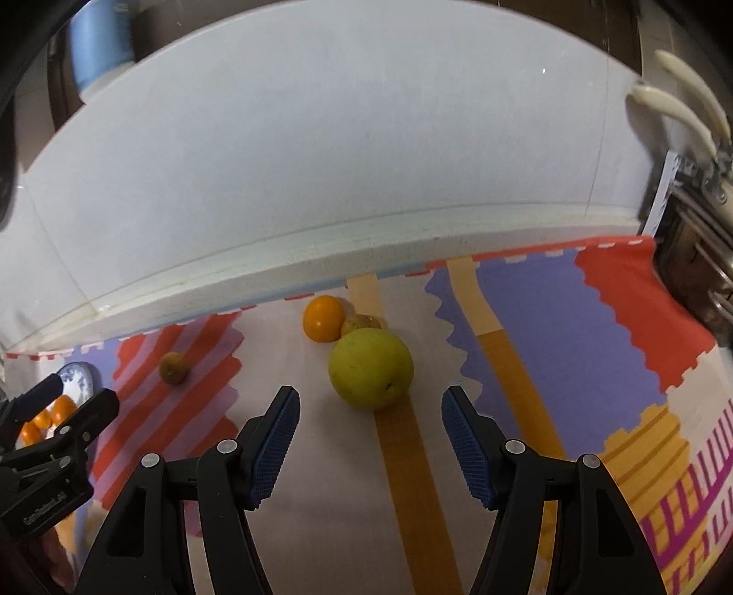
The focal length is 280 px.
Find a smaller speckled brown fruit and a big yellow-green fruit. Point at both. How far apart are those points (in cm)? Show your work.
Smaller speckled brown fruit: pixel (174, 370), depth: about 18.8 cm
Big yellow-green fruit: pixel (370, 364), depth: about 15.1 cm
Offset in the image plane: about 16.2 cm
Depth offset = 18.8 - 15.1 = 3.7 cm
Straight-line distance = sqrt(offset in the image plane^2 + depth offset^2) = sqrt(16.2^2 + 3.7^2) = 16.6 cm
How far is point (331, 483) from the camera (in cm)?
14.4
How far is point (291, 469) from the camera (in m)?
0.151
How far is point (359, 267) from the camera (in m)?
0.236
